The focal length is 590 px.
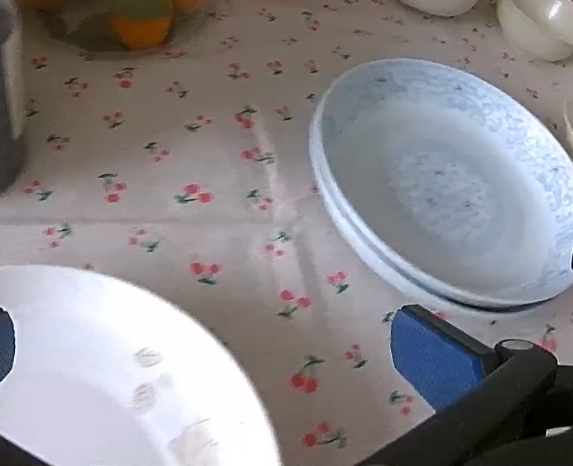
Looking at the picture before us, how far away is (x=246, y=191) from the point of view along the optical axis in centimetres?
30.1

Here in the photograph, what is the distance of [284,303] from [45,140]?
15.0 centimetres

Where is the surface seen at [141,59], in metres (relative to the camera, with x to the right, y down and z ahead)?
(-0.087, -0.105, 0.336)

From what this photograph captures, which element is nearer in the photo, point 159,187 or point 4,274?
point 4,274

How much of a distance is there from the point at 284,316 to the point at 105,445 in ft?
0.325

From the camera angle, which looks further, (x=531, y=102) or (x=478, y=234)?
(x=531, y=102)

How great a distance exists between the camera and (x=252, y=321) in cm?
26.0

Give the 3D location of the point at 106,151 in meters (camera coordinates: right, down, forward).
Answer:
(-0.093, -0.042, 0.292)

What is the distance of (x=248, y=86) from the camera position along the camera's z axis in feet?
1.138

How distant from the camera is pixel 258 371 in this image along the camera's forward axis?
0.247m

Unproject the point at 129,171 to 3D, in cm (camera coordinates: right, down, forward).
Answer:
(-8.0, -3.1, 28.9)

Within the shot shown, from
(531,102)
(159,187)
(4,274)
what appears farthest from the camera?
(531,102)

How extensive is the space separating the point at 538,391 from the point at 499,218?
266 millimetres

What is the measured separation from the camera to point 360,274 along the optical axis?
0.964 ft

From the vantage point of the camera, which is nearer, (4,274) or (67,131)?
(4,274)

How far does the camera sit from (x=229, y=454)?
20.7cm

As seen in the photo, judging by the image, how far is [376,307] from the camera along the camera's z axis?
28.5cm

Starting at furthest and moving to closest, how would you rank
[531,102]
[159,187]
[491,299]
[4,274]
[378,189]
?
[531,102] → [378,189] → [159,187] → [491,299] → [4,274]

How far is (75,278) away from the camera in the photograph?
0.716ft

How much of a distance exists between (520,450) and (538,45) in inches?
19.01

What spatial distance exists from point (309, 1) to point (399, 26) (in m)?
0.077

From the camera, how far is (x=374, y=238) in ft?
0.850
